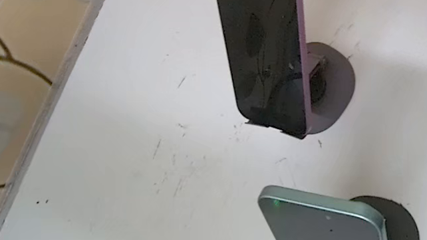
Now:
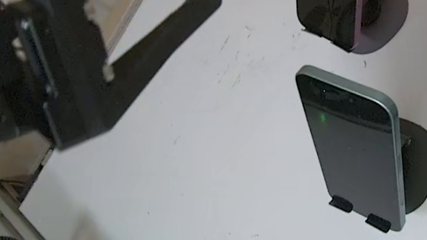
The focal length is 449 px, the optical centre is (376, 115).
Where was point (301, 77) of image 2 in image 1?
[265, 199]
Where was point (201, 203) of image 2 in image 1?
out of view
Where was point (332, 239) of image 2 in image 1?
out of view
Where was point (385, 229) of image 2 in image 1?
out of view
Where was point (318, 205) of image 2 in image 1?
out of view
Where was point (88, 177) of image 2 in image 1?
out of view
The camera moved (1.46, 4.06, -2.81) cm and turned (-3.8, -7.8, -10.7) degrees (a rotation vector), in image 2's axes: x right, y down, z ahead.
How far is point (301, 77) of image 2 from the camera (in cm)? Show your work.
Match in image 1: (265, 199)
Lens distortion: small, but non-square pixels can throw off triangulation
Depth ≈ 27.9 cm
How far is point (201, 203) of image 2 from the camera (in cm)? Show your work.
Match in image 1: out of view, so can't triangulate
Depth ≈ 46.8 cm
